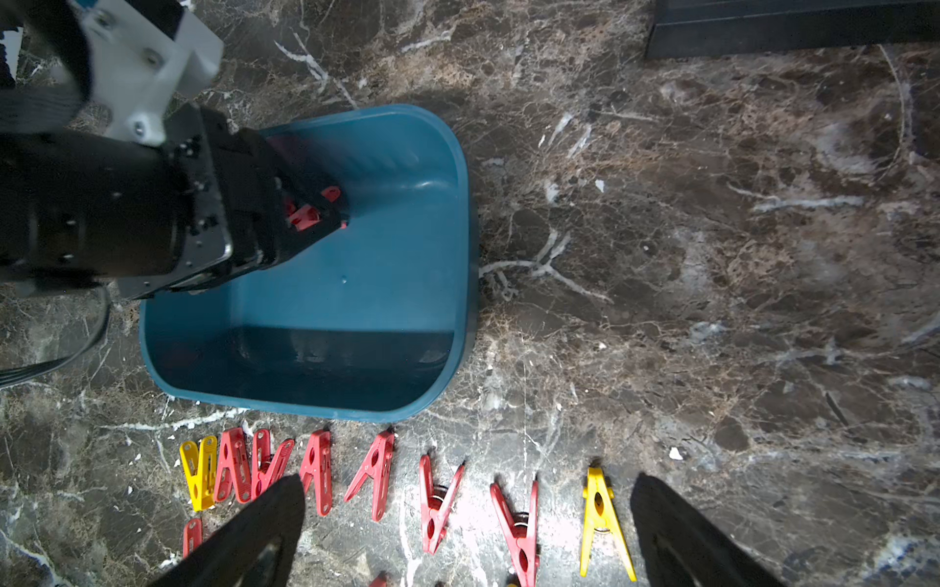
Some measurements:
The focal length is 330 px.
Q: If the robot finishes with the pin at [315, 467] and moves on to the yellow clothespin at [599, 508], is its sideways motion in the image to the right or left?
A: Right.
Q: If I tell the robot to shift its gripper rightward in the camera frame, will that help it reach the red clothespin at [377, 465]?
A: No.
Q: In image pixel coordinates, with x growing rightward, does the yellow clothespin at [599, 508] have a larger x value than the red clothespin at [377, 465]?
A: Yes.
